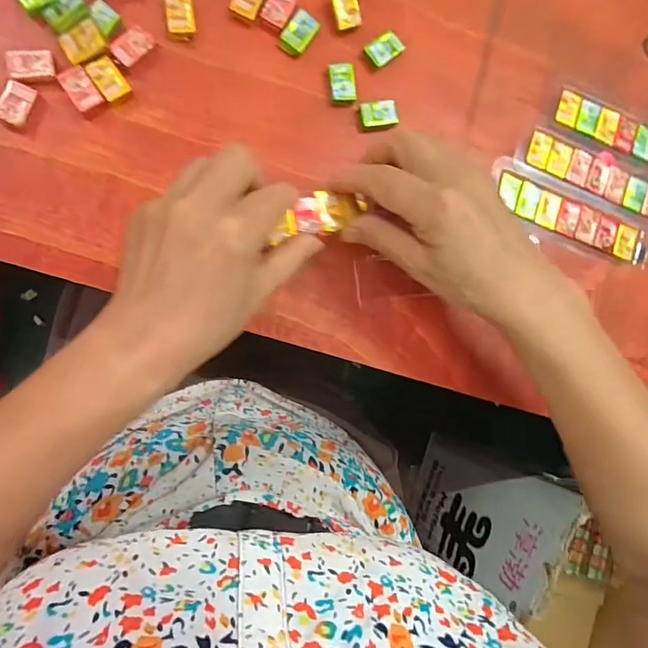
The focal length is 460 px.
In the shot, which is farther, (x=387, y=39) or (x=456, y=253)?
(x=387, y=39)

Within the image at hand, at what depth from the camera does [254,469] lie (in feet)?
1.050

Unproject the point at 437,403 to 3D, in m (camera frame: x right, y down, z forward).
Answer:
(0.170, 0.118, 0.692)

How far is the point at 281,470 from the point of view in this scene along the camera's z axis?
32.5 centimetres

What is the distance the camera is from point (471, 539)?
515 millimetres

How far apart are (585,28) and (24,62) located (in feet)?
1.310

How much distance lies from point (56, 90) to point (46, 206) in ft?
0.239

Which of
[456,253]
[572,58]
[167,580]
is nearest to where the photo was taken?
[167,580]

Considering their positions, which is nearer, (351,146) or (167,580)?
(167,580)

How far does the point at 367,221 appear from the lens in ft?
0.930

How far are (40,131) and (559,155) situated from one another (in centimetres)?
35.7

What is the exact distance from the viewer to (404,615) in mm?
212

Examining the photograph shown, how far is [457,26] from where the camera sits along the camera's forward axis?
340 mm

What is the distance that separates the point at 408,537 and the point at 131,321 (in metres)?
0.280

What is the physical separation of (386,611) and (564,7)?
43.2 cm

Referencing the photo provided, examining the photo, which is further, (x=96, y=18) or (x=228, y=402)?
(x=228, y=402)

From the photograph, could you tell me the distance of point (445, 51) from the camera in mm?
339

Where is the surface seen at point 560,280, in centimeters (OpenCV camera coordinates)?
(13.0, -2.4, 25.7)

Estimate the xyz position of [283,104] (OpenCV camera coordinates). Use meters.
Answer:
(-0.028, -0.153, 0.321)

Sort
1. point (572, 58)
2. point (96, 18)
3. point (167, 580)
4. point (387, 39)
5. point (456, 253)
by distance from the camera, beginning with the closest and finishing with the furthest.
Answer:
point (167, 580)
point (456, 253)
point (96, 18)
point (387, 39)
point (572, 58)

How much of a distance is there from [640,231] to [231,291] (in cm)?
32.1

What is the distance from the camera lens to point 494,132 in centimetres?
34.2

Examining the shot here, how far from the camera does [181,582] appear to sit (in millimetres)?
202
